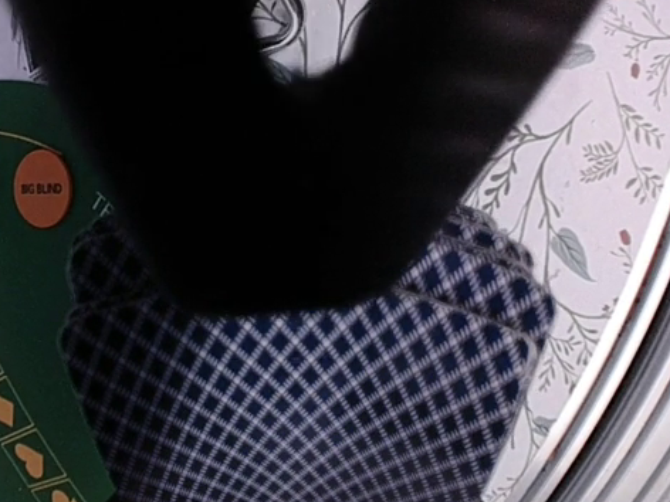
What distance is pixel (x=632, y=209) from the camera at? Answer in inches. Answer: 8.7 inches from the camera.
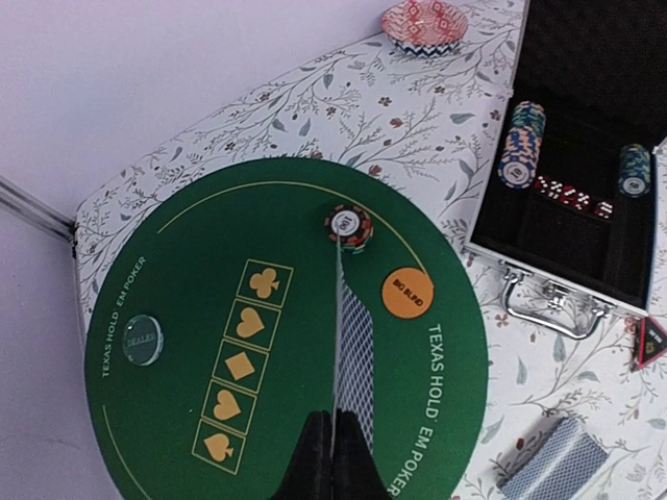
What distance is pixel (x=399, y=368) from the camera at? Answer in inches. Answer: 12.1 inches from the camera.
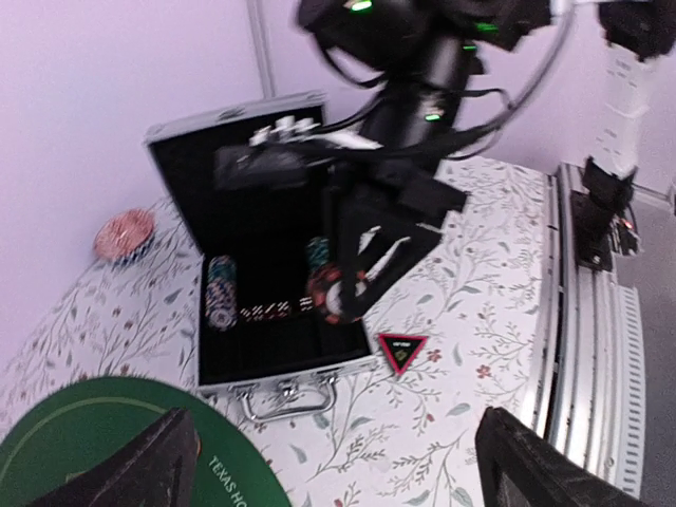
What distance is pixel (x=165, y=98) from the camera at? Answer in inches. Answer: 24.1 inches from the camera.
